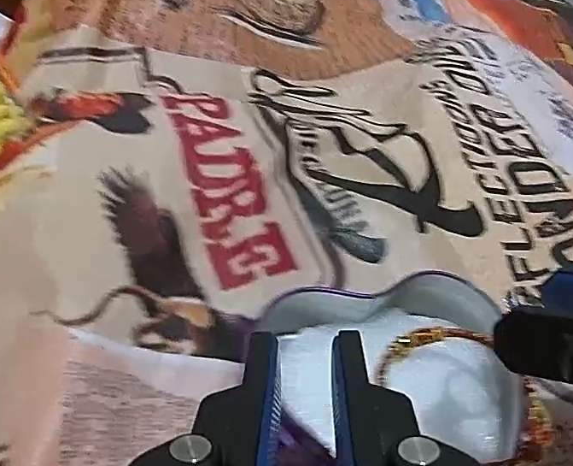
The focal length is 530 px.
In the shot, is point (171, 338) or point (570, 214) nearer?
point (171, 338)

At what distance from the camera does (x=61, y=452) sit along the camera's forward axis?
5.65 inches

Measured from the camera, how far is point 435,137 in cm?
29.5

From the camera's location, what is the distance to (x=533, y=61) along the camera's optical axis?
460 mm

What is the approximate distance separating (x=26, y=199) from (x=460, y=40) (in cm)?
40.0

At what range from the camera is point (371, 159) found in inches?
10.78

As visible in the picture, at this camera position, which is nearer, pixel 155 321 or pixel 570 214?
pixel 155 321

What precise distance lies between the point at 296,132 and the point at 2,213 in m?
0.154

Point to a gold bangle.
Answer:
(415, 340)

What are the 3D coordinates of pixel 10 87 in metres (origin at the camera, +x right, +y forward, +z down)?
(-0.275, 0.456, -0.141)

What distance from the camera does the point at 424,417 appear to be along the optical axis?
0.533 ft

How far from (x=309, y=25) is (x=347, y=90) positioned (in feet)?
0.493

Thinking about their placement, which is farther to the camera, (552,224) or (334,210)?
(552,224)

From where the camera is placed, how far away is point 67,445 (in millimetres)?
145

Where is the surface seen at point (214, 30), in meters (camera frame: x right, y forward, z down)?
(-0.065, 0.441, -0.179)

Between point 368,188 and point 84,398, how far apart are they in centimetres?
16.6

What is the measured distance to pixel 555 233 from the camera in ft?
0.889

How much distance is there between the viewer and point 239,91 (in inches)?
16.91
